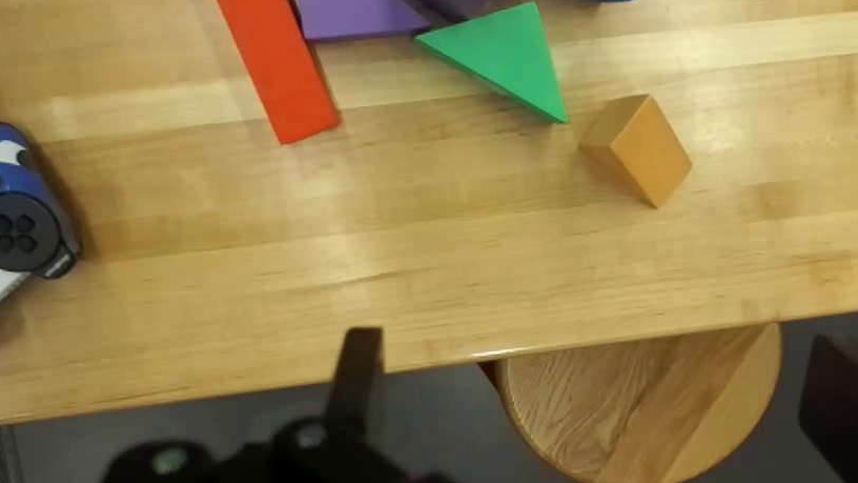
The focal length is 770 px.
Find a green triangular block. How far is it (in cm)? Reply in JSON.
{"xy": [508, 58], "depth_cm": 45.3}
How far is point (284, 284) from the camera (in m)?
0.504
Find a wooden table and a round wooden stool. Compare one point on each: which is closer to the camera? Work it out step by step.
Wooden table: at (455, 296), depth: about 52.0 cm
Round wooden stool: at (639, 411), depth: about 89.0 cm
Comparison: 52.0 < 89.0
Closer: wooden table
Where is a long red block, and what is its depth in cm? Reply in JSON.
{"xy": [261, 22], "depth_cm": 43.6}
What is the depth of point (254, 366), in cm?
51.4
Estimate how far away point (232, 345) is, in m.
0.509
